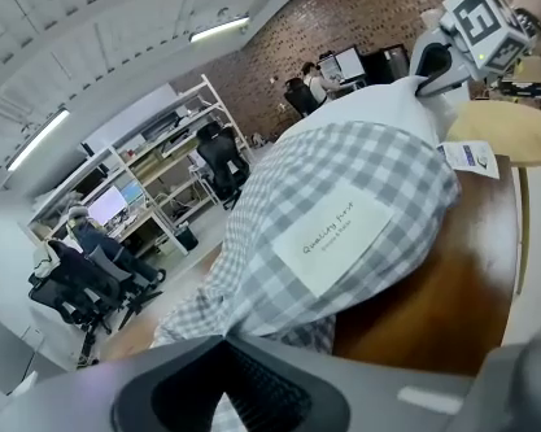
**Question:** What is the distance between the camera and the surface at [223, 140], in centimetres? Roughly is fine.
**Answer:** 214

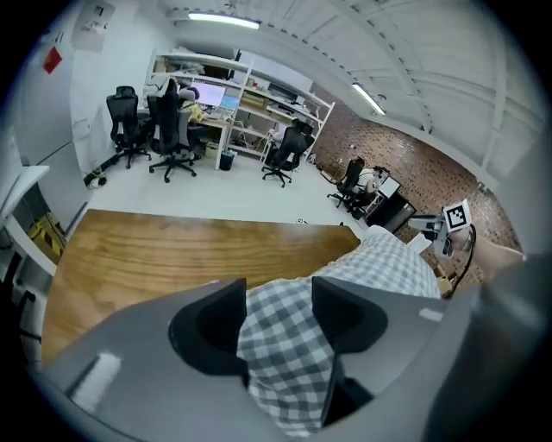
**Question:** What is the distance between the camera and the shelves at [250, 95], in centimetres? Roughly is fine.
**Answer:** 188

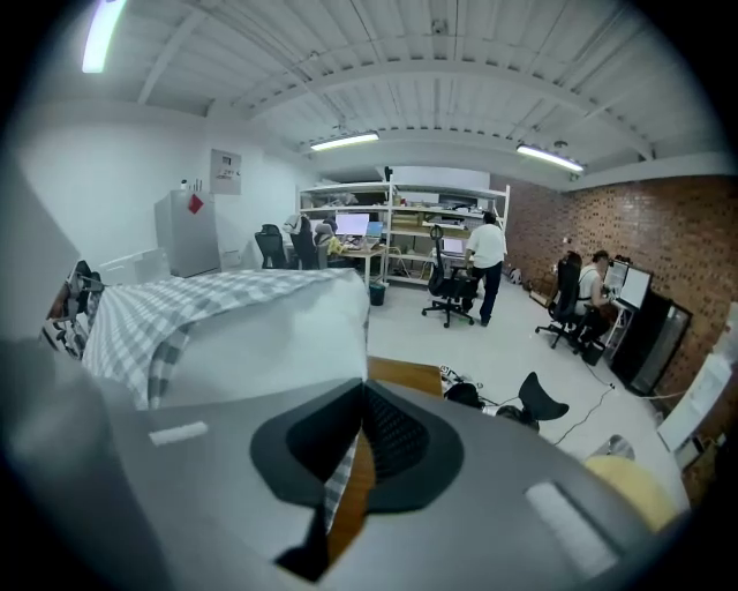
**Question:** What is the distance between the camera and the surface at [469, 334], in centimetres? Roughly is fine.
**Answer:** 170

